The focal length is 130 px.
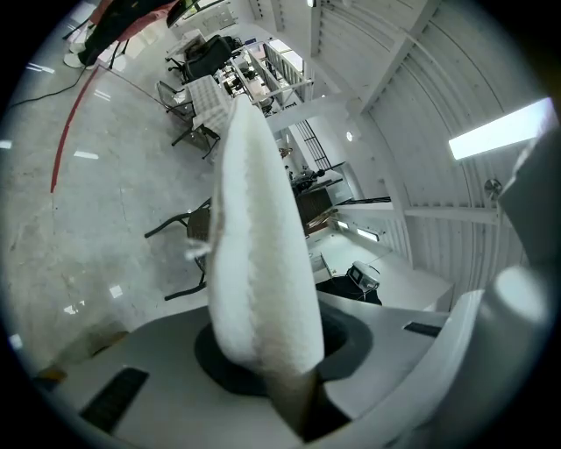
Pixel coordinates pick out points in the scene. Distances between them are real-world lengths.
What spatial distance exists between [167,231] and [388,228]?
3.650 meters

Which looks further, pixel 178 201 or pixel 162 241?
pixel 178 201

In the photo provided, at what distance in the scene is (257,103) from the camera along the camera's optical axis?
149.6 centimetres

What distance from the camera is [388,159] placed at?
1.642m

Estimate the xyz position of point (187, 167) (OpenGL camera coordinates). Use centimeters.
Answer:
(-87.7, 52.4, -106.7)

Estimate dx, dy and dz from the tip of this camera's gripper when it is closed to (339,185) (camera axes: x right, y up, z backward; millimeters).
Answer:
(2973, 1870, -5904)

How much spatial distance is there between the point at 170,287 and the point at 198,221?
436 mm

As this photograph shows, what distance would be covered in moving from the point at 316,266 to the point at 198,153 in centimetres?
329.9

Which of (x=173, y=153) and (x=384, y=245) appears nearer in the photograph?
(x=173, y=153)

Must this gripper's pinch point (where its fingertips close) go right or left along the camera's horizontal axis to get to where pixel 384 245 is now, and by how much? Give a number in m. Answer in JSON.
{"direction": "right", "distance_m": 2.723}

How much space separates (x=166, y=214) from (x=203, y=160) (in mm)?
1014

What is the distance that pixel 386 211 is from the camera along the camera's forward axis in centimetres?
218.8

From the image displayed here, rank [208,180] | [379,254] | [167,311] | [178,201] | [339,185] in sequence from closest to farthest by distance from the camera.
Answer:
1. [167,311]
2. [178,201]
3. [208,180]
4. [379,254]
5. [339,185]

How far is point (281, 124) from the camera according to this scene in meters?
1.870

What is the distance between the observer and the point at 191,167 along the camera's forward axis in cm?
113.6

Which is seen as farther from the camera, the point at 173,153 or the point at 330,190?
the point at 330,190

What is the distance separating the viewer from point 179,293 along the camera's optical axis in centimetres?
50.3

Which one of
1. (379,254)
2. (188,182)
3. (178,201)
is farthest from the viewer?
(379,254)

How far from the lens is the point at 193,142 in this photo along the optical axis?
1287 millimetres

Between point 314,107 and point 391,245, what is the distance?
3.342m

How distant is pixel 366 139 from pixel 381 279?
2.538 m

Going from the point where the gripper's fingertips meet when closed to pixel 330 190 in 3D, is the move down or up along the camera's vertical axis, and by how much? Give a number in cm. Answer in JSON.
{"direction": "up", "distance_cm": 160.2}

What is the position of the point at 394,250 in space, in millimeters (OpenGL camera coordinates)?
(2716, -654, -2477)

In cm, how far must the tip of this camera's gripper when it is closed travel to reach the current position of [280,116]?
241.5

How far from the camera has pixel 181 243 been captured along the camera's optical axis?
2.489 feet

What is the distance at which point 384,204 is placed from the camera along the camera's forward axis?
2445mm

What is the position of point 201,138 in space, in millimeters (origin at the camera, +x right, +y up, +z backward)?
(-1068, 1153, -1492)
